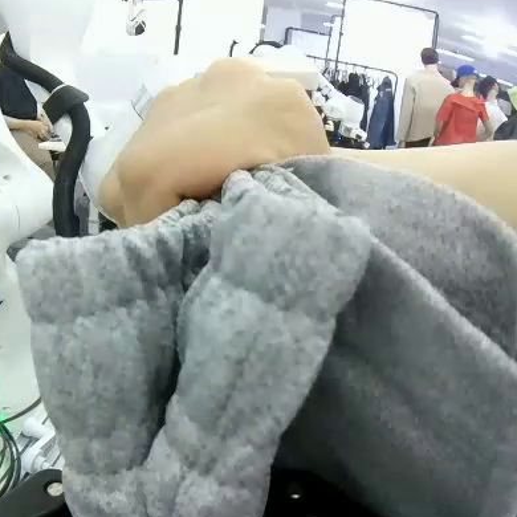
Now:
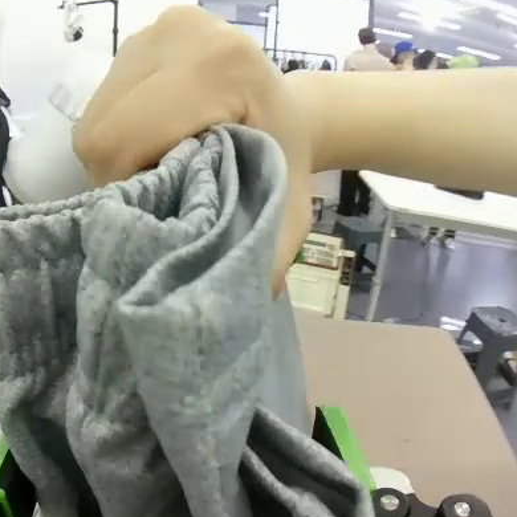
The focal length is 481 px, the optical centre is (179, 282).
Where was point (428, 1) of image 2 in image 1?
[493, 27]
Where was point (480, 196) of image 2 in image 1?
out of view
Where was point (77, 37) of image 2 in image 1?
[139, 31]
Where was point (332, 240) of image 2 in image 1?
hidden
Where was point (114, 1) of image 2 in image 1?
out of view
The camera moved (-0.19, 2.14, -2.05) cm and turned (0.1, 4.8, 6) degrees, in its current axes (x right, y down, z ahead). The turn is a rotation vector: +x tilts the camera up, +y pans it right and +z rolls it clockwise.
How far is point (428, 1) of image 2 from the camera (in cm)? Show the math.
Match in image 1: (493, 27)
Lens distortion: too large to triangulate
Estimated depth ≈ 435.1 cm
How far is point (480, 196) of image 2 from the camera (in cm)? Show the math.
Match in image 1: out of view, so can't triangulate
Estimated depth ≈ 184.3 cm
